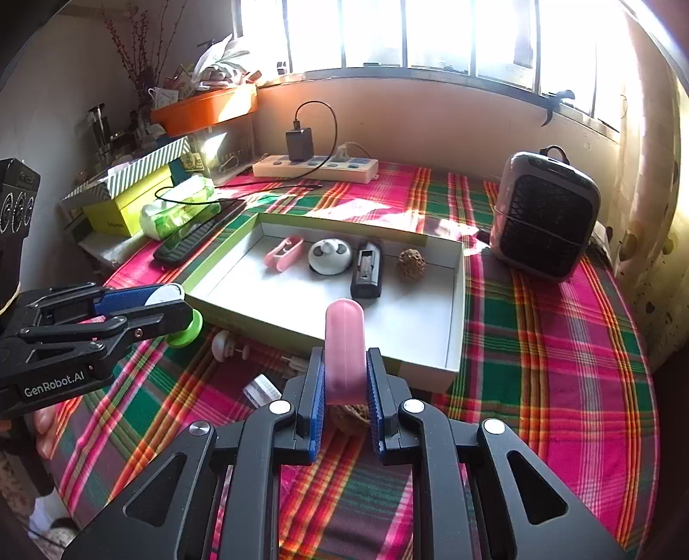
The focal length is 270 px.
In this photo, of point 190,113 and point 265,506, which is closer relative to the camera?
point 265,506

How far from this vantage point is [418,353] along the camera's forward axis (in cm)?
19.8

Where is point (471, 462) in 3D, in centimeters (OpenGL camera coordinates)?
(3.9, -5.2, -6.0)

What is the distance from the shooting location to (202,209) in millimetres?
385

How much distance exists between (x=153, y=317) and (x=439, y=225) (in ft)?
1.07

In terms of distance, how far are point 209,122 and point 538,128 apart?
2.215 ft

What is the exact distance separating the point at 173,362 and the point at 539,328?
1.134ft

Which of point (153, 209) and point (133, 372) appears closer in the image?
point (133, 372)

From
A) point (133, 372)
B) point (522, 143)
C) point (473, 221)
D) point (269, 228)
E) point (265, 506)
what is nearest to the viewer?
point (265, 506)

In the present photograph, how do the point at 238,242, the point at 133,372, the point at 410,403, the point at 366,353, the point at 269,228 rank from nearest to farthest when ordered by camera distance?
the point at 410,403 < the point at 366,353 < the point at 133,372 < the point at 238,242 < the point at 269,228

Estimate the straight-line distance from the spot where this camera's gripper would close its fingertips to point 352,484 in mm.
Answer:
85

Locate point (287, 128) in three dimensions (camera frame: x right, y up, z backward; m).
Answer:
(-0.139, 0.403, -0.568)

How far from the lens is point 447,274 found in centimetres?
25.7

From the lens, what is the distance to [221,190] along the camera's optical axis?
47.6cm

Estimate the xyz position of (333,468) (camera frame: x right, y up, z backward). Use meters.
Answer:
(-0.006, -0.114, -0.141)

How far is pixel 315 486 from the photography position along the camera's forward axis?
13.2 cm

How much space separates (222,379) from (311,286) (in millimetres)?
121

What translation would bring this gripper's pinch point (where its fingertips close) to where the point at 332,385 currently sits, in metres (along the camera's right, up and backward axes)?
(-0.005, -0.003, 0.025)

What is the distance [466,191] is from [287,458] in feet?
1.58

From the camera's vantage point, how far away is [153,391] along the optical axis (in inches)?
6.97

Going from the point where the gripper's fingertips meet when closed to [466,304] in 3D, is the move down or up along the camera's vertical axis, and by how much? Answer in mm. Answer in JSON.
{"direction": "up", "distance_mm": 22}

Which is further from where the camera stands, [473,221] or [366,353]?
[473,221]

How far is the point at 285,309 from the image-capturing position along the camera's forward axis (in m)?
0.24

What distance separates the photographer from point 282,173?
47.9 centimetres

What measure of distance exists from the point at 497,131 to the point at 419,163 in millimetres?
190

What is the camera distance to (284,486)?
13.1 cm

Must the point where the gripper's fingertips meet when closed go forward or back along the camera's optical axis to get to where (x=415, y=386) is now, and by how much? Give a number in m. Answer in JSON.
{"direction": "forward", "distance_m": 0.044}
